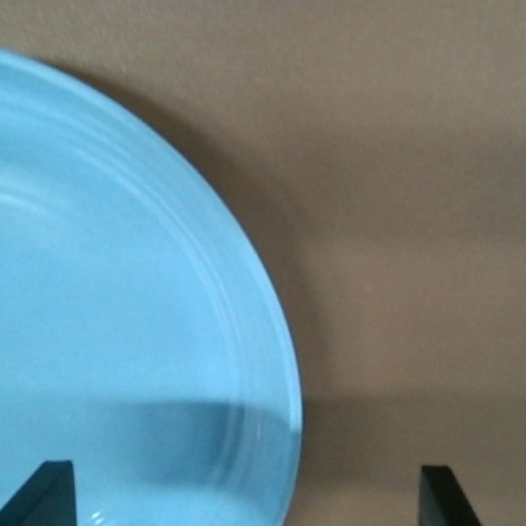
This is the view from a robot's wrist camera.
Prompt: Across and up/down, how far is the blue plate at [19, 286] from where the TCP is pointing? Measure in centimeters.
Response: 6.7 cm to the left; 5.0 cm up

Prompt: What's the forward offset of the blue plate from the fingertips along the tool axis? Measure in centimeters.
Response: 1.7 cm

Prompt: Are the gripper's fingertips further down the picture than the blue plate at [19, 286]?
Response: yes

